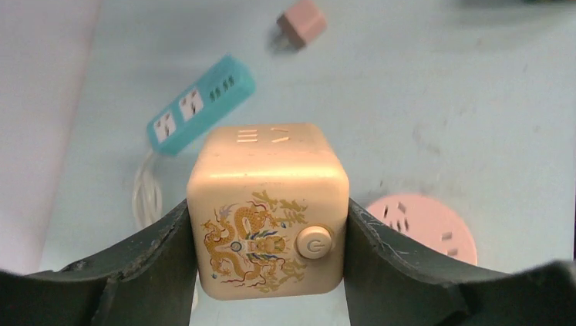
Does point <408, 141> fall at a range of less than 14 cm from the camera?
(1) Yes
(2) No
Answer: 2
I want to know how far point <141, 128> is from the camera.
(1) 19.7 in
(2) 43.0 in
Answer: 1
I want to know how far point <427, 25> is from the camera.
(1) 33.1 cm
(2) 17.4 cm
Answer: 1
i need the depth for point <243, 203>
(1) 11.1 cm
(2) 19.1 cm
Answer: 1
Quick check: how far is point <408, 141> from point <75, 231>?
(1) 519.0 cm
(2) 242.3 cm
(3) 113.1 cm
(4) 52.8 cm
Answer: 4
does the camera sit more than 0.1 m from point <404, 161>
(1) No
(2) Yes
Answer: 2
